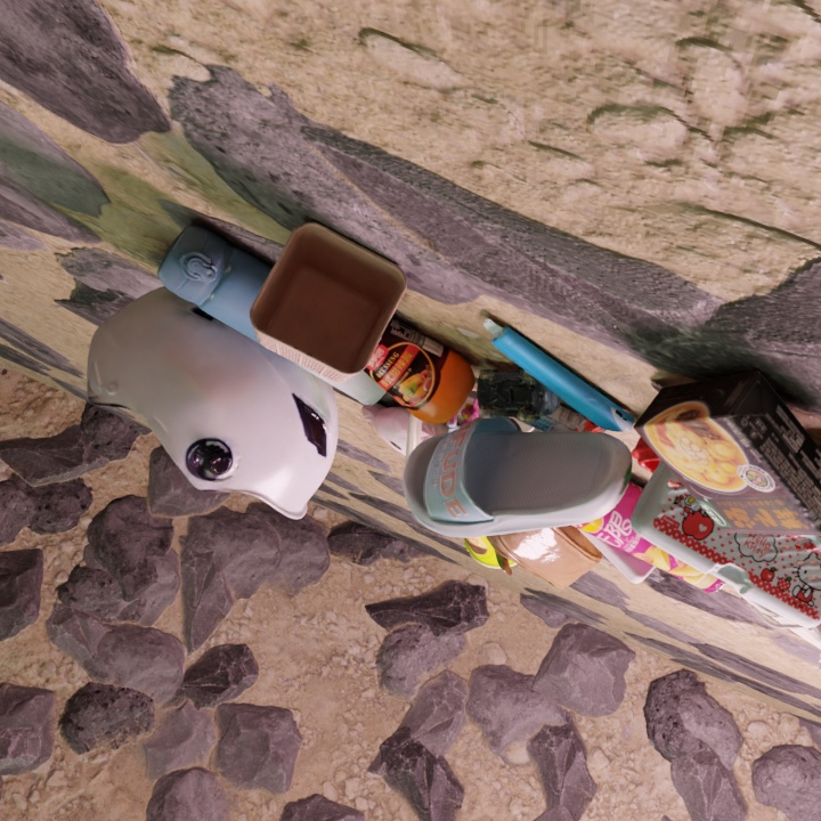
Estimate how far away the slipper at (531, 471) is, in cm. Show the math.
Edge pixels: (403, 484), (631, 465)
Physical size across the view ≈ 19.8 cm
Size in the image = √((631 - 403)² + (484 - 465)²) = 229 px
Focal length ≈ 1050 px
Depth = focal length · physical size / size in the image = 1050 · 19.8 / 229 = 90.8 cm
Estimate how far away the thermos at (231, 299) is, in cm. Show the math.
Edge pixels: (161, 260), (386, 393)
Physical size across the view ≈ 22.8 cm
Size in the image = √((386 - 161)² + (393 - 260)²) = 261 px
Depth = focal length · physical size / size in the image = 1050 · 22.8 / 261 = 91.7 cm
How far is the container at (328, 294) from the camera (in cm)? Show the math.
Edge pixels: (358, 244), (293, 362)
Physical size across the view ≈ 10.3 cm
Size in the image = √((358 - 293)² + (362 - 244)²) = 135 px
Depth = focal length · physical size / size in the image = 1050 · 10.3 / 135 = 80.1 cm
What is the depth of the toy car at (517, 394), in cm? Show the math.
Edge pixels: (475, 389), (560, 403)
Physical size across the view ≈ 7.2 cm
Size in the image = √((560 - 475)² + (403 - 389)²) = 86 px
Depth = focal length · physical size / size in the image = 1050 · 7.2 / 86 = 87.9 cm
